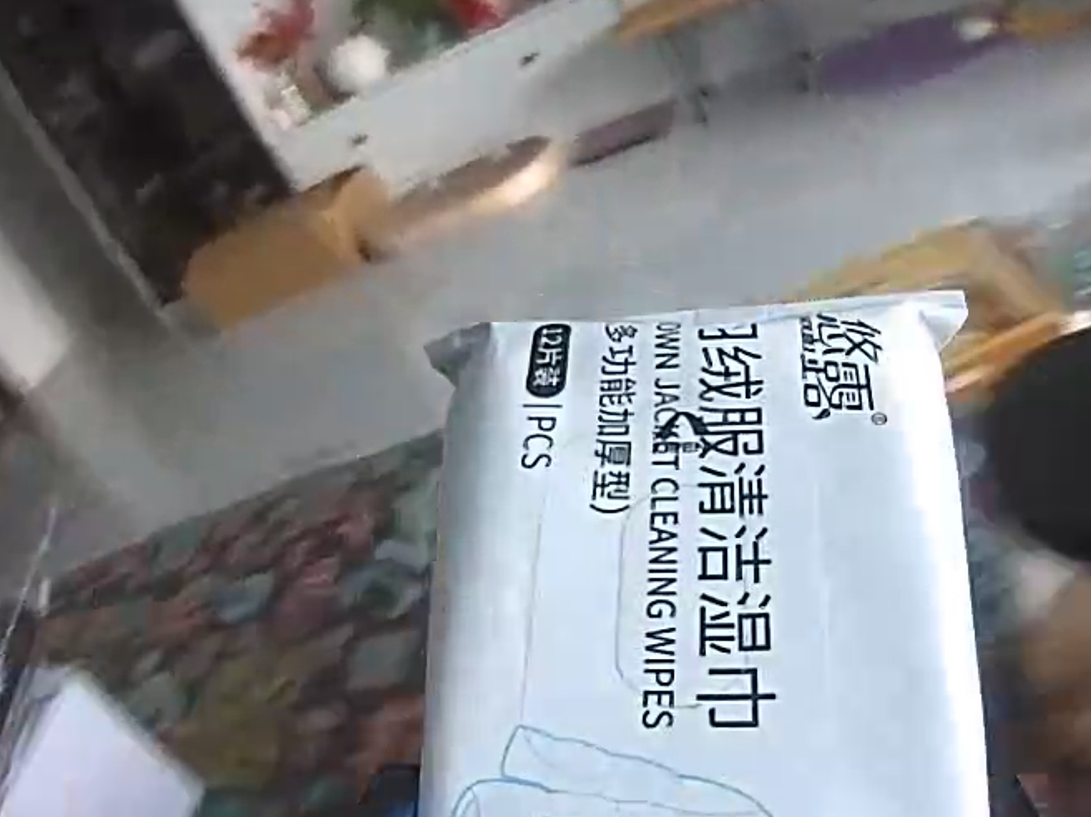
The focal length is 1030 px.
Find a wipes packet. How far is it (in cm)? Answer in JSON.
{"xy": [706, 749], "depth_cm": 10.7}
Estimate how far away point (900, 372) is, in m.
0.134
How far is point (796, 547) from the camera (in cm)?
12.0
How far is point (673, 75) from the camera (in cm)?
261.4
